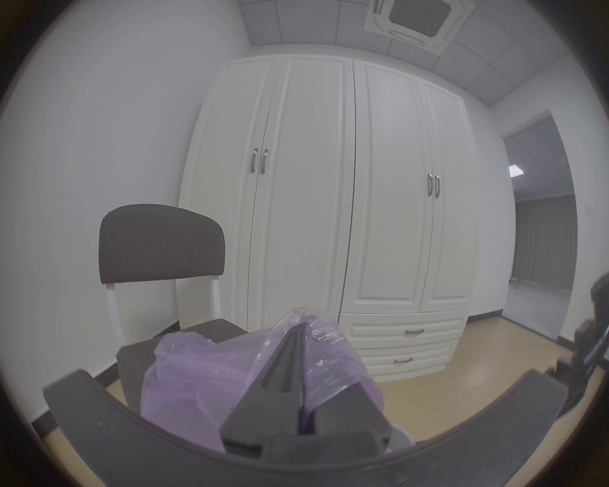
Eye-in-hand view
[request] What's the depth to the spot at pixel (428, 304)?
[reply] ~653 mm
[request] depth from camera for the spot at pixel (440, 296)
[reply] ~651 mm
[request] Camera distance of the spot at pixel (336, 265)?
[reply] ~655 mm
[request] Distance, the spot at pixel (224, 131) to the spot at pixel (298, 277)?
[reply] ~761 mm
